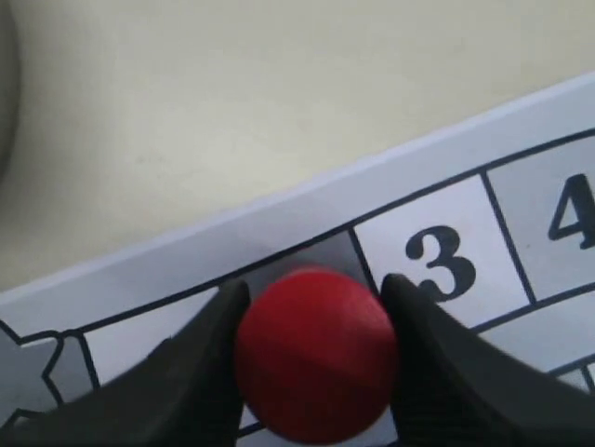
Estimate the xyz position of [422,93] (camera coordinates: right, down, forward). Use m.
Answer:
(0.042, -0.037, 0.154)

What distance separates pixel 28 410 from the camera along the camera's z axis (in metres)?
0.147

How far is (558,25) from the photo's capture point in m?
0.155

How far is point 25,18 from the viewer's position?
0.157 m

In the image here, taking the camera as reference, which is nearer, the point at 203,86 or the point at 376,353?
the point at 376,353

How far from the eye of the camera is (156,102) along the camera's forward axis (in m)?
0.156

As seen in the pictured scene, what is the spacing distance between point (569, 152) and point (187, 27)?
0.439ft

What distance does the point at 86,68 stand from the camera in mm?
158

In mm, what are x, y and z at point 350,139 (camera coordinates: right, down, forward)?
(18, -22, 153)

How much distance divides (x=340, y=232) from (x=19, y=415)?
11.8 centimetres

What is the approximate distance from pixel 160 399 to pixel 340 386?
0.133 feet

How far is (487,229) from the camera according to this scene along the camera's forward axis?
0.149 meters

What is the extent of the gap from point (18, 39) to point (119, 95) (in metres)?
0.038

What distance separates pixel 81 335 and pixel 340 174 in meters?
0.099

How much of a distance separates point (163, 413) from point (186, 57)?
12.6cm

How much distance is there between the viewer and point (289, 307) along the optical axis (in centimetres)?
9.6

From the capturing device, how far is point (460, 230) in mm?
149

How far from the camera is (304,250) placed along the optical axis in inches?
5.90

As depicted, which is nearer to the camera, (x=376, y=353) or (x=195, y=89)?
(x=376, y=353)

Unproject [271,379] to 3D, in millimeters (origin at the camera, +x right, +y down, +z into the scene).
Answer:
(-5, 35, 94)
